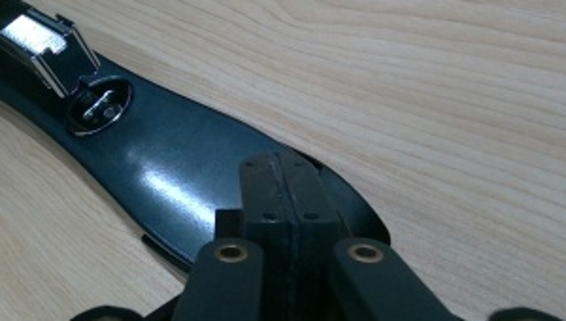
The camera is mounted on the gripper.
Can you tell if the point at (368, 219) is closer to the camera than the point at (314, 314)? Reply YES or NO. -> NO
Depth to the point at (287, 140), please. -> 14.7 centimetres
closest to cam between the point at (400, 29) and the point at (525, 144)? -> the point at (525, 144)
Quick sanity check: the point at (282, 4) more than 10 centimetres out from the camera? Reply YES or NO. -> YES
